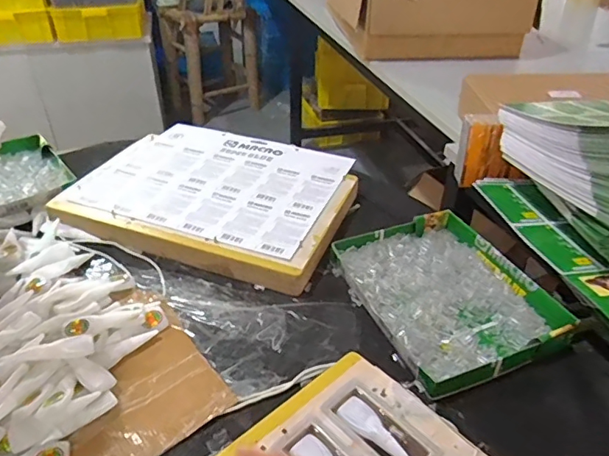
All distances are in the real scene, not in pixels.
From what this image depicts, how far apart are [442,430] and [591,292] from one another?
257 mm

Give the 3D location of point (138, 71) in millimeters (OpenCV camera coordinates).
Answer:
(-791, -743, 2376)

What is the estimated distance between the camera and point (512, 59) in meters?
1.450

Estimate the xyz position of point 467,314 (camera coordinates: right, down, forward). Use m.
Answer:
(0.208, 0.111, 0.643)

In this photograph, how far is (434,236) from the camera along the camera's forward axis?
757 millimetres

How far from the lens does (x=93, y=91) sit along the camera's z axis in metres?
2.392

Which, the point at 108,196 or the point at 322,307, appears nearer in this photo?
the point at 322,307

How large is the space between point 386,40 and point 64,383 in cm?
122.2

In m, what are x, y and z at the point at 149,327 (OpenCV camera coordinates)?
(-0.182, 0.117, 0.587)

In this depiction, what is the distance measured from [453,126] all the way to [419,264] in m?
0.510

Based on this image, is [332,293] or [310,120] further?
[310,120]

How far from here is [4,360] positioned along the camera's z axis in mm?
518

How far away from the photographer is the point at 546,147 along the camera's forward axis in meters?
0.699

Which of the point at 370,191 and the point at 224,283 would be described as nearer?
the point at 224,283

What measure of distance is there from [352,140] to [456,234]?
2071mm

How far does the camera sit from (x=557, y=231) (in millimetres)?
692

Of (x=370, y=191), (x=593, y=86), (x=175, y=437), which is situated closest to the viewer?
(x=175, y=437)

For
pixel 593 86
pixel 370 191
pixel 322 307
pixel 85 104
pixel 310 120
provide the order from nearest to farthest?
pixel 322 307 < pixel 370 191 < pixel 593 86 < pixel 85 104 < pixel 310 120

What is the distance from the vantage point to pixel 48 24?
218.7 centimetres

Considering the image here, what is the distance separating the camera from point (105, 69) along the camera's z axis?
2.340 m

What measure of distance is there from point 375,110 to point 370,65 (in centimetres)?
116.8

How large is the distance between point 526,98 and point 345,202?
54.8 centimetres

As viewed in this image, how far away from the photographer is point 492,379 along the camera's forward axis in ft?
1.856
